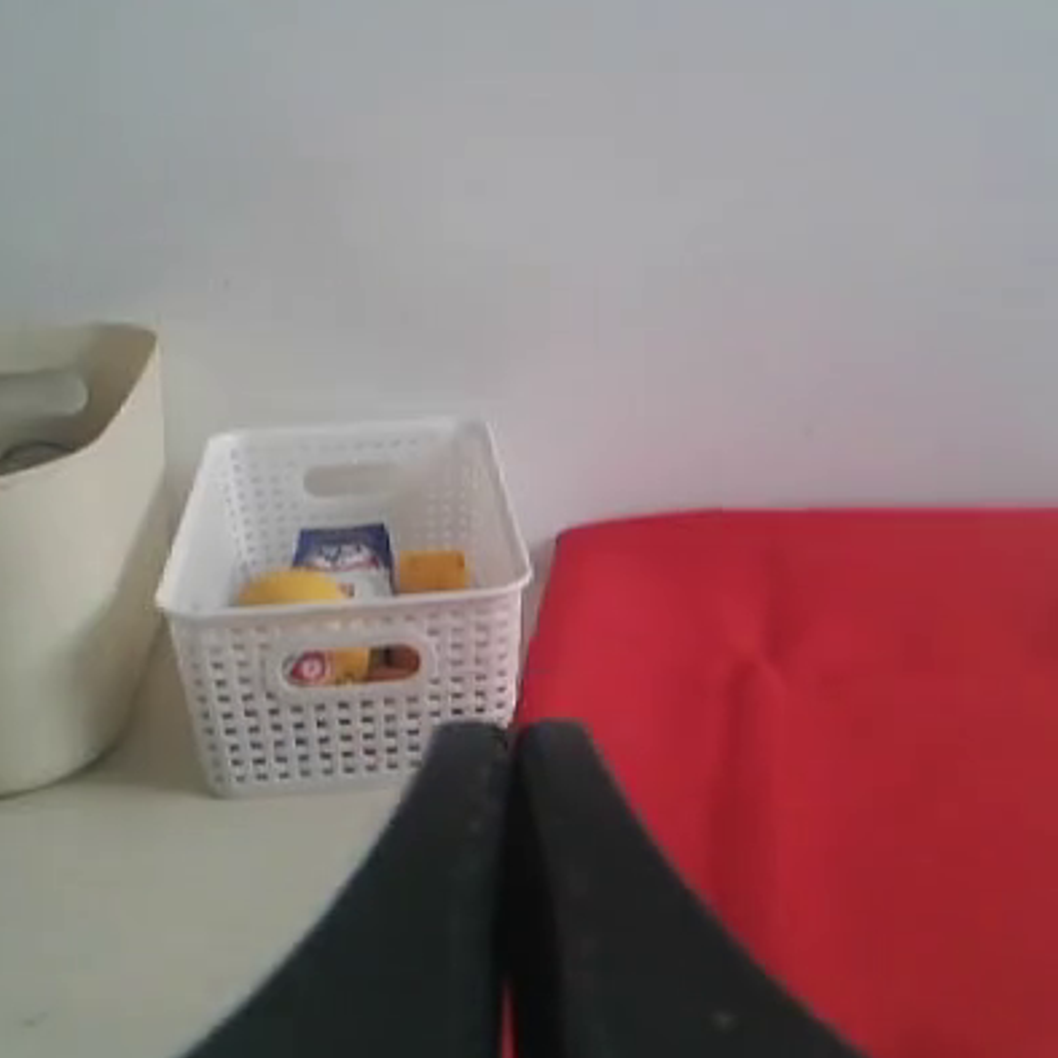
**I'm about to grab the white lattice basket. How wide is it?**
approximately 133 millimeters

**Depth estimate for the white lattice basket, please.**
approximately 514 millimeters

**How far away from the viewer does the big bright red cloth sit?**
approximately 527 millimeters

